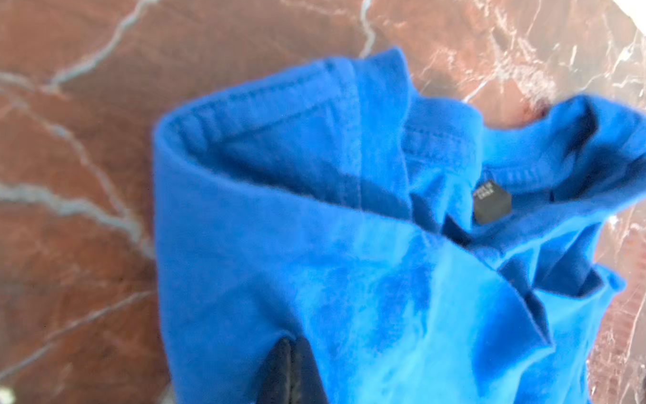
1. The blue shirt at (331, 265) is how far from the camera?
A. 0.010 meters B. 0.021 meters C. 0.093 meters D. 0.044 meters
C.
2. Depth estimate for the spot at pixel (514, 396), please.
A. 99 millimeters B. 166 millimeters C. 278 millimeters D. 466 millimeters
B.
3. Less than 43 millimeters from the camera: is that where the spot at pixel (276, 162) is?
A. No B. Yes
A.
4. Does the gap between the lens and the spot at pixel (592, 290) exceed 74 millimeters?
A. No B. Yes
B.
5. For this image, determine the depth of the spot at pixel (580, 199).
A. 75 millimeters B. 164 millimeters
B.
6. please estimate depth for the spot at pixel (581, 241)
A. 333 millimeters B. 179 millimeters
B.
